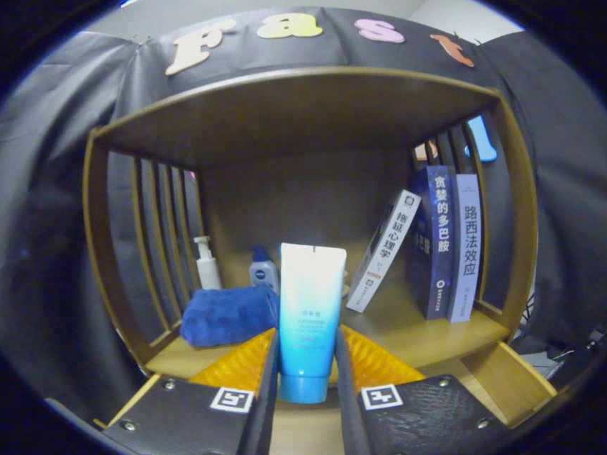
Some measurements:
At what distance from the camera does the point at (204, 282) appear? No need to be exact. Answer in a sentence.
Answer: The point at (204, 282) sits 46 cm from the camera.
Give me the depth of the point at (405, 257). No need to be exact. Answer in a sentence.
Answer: Measured from the camera, the point at (405, 257) is 54 cm away.
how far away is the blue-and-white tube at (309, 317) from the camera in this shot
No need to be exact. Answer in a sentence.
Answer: The depth of the blue-and-white tube at (309, 317) is 11 cm.
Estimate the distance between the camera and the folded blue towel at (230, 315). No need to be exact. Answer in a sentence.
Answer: The distance from the camera to the folded blue towel at (230, 315) comes out to 32 cm.
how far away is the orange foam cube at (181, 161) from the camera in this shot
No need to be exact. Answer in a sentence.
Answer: I can't tell, because I don't see any orange foam cube.
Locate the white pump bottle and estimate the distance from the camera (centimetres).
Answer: (205, 263), 46 cm
